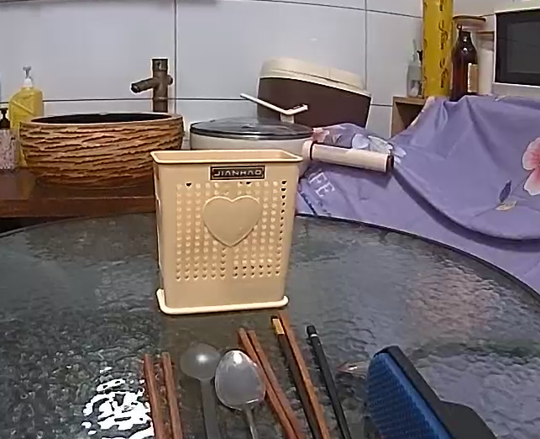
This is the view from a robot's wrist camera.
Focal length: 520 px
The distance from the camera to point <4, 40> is 125 centimetres.
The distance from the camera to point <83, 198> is 97 centimetres.
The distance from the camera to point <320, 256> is 71 centimetres.
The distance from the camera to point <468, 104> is 123 centimetres.
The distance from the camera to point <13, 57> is 127 centimetres.
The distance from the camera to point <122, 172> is 103 centimetres.
